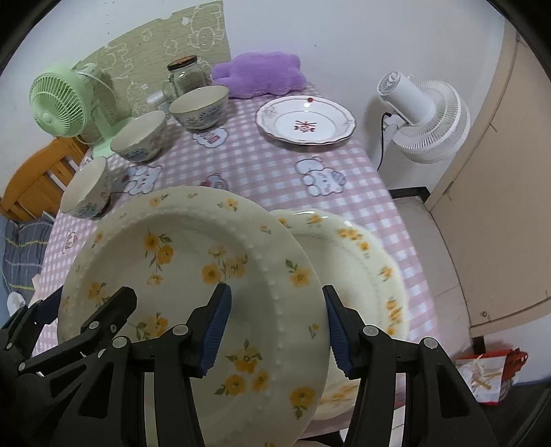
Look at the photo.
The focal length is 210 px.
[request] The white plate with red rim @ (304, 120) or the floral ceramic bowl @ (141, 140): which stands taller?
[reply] It's the floral ceramic bowl.
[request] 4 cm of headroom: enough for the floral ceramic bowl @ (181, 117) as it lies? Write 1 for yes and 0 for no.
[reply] 0
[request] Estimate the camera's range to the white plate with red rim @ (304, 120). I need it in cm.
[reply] The camera is 36 cm from the white plate with red rim @ (304, 120).
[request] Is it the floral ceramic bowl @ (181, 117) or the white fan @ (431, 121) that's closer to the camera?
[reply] The floral ceramic bowl is in front.
